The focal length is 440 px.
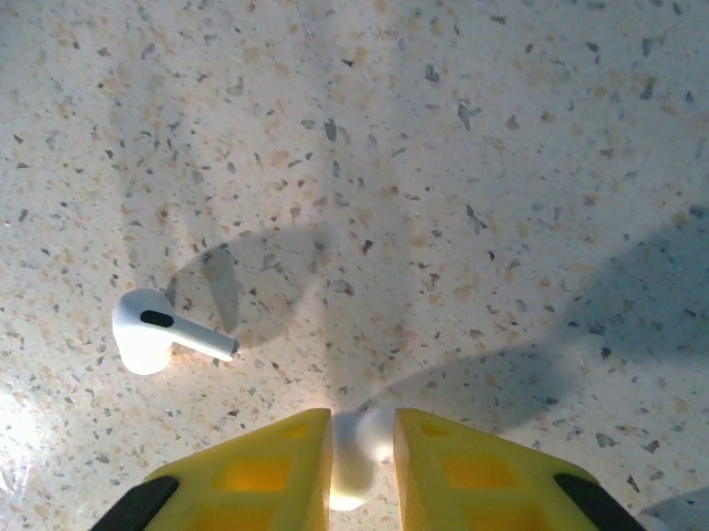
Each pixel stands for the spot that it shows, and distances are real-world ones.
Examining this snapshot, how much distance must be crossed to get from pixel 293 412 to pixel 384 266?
47 millimetres

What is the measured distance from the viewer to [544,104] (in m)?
0.09

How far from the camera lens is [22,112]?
0.405ft

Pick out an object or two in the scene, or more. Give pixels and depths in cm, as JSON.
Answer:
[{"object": "white earbud", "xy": [357, 460], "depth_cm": 11.3}]

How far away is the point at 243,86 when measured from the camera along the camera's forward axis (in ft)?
0.36

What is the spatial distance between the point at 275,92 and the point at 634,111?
0.08 metres

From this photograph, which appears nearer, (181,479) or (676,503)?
(181,479)

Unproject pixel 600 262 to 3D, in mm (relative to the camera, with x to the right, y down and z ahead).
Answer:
(54, -2, 96)

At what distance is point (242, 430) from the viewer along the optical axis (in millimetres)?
120

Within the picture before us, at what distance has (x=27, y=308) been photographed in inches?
5.17

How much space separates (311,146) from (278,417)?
7.2cm

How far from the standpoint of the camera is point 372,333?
0.11 metres

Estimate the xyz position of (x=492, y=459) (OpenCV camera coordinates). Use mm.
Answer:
(22, 31, 70)

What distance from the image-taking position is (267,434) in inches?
3.05

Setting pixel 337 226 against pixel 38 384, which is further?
pixel 38 384

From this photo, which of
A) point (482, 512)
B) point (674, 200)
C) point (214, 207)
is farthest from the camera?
point (214, 207)

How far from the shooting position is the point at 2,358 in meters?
0.14

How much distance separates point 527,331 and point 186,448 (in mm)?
100
